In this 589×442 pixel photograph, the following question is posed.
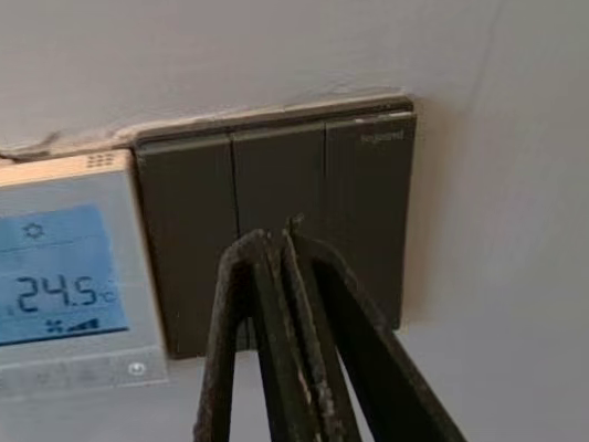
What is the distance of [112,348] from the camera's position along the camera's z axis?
0.784 ft

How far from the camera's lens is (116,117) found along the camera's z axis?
22.2 cm

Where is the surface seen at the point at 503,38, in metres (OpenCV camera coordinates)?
(0.063, -0.055, 0.237)

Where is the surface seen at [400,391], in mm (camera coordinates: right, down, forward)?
(14, 24, 100)

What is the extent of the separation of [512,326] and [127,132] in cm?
16.3

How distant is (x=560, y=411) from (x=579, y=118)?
12.5cm

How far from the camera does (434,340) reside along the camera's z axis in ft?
0.919

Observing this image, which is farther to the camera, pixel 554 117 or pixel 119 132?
pixel 554 117

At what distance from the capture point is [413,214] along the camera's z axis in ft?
0.837

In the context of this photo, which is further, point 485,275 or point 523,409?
point 523,409

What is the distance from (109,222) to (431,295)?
0.123 m

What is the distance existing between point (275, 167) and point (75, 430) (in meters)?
0.141

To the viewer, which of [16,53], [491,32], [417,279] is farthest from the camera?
[417,279]

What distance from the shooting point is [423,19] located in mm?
229

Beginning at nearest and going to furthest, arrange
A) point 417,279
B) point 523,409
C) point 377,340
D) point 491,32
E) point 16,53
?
point 377,340 → point 16,53 → point 491,32 → point 417,279 → point 523,409

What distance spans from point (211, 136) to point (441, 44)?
0.250ft

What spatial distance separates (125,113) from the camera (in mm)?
223

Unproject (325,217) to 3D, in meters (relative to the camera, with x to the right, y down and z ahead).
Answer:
(0.009, -0.001, 0.235)

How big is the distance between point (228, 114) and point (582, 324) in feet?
0.530

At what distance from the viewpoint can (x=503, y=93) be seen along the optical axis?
24.4 cm

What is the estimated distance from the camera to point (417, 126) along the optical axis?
243mm

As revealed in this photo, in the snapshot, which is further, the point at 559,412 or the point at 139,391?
the point at 559,412

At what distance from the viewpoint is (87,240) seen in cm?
21.7
